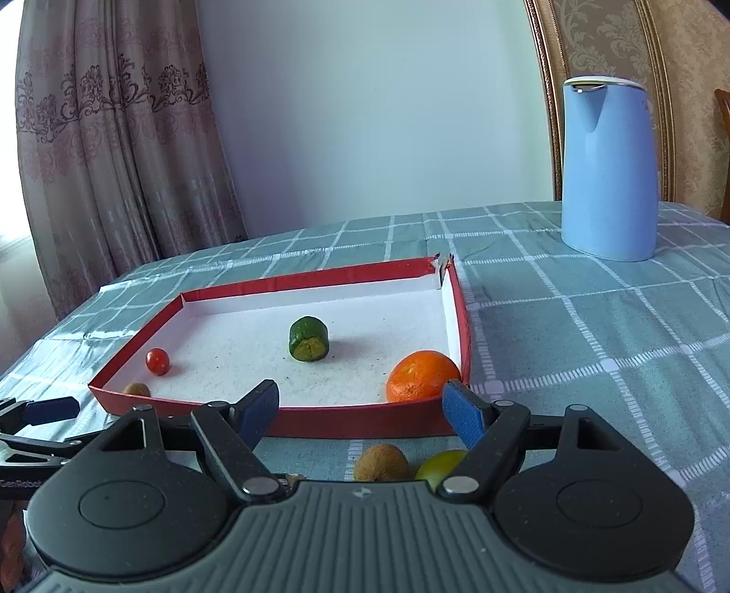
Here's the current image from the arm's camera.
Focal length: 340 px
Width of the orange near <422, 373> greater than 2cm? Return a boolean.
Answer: True
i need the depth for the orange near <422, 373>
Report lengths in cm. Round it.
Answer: Looks like 19cm.
